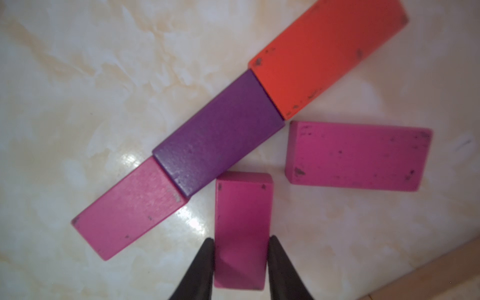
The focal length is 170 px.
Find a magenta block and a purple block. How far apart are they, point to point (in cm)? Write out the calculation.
Magenta block: at (342, 155), depth: about 7.9 cm
Purple block: at (239, 119), depth: about 7.8 cm
Offset across the image: about 5.1 cm
Depth offset = 7.9 - 7.8 = 0.1 cm
Distance = sqrt(offset across the image^2 + depth offset^2) = sqrt(5.1^2 + 0.1^2) = 5.1 cm
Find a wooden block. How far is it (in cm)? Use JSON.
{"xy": [342, 29], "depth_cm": 6.9}
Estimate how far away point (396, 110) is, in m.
0.088
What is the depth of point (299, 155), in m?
0.080
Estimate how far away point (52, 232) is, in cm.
10.9
